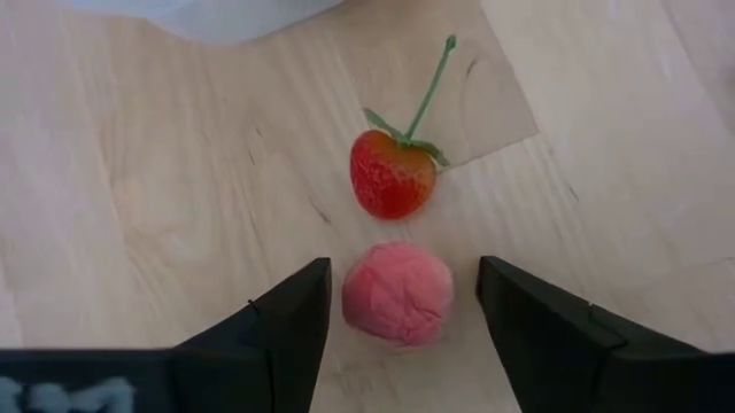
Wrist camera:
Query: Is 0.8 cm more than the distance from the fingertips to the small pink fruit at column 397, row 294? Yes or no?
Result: no
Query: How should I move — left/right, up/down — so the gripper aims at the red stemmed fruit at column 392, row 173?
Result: 0.4 cm to the left / 3.0 cm up
